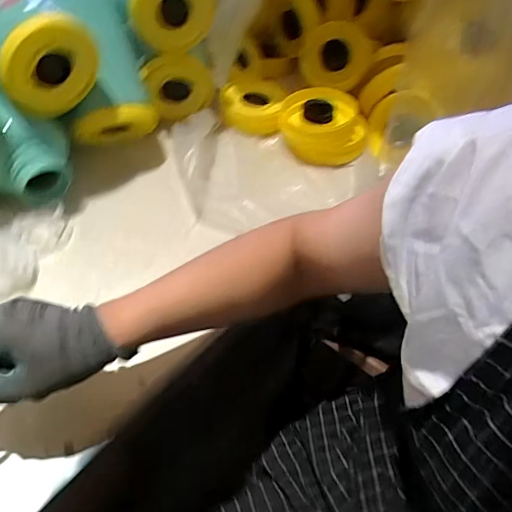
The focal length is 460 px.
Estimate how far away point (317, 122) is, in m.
0.86
